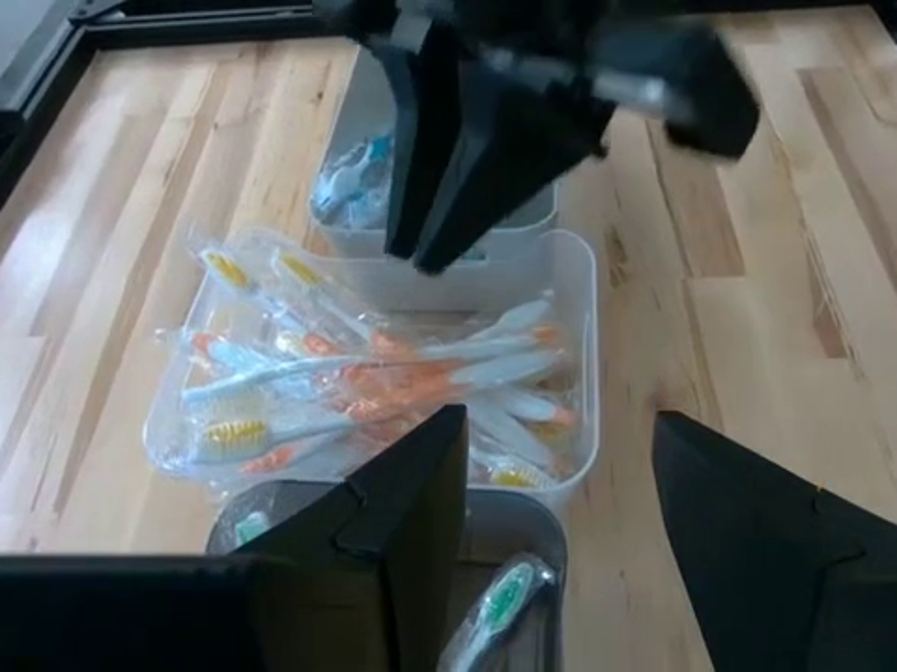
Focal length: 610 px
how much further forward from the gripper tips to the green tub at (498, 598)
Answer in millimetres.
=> Approximately 109 mm.
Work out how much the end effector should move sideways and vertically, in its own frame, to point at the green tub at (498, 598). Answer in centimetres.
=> 1.6 cm to the left / 13.6 cm down.
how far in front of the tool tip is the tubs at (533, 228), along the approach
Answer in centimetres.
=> Approximately 22.0 cm.
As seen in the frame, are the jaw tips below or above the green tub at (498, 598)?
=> Above.
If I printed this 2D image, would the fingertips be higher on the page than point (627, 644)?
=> Yes.
